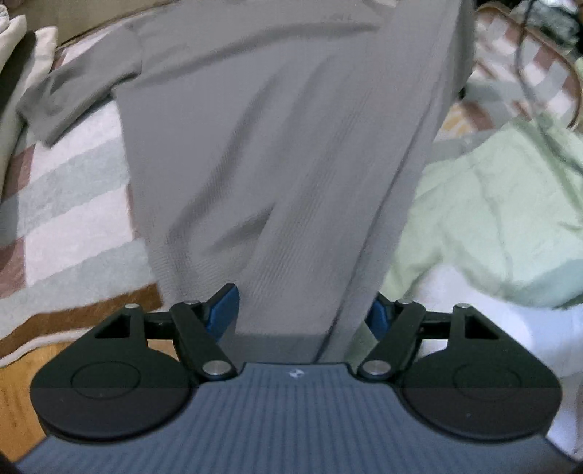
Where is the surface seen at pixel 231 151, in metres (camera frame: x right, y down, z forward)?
(-0.055, -0.062, 0.214)

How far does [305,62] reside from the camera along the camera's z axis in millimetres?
274

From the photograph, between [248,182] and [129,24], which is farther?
[129,24]

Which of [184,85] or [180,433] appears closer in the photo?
[180,433]

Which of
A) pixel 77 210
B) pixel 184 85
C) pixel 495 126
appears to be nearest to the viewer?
pixel 77 210

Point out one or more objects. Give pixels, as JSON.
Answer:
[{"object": "light green cloth", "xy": [492, 212]}]

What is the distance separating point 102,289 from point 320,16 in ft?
1.498

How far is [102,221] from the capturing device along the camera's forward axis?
0.178 metres

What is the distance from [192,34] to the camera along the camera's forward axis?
0.283 metres

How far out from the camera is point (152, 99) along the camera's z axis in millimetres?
228

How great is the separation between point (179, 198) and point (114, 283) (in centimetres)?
8.2

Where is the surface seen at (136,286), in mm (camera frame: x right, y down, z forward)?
(-115, 42, 165)

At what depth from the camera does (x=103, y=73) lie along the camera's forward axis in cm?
24.3

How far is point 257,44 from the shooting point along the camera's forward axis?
282 mm

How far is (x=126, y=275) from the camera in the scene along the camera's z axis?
166mm

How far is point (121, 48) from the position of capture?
26.8cm

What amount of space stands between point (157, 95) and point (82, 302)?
0.687 ft

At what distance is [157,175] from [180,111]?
7.3 cm
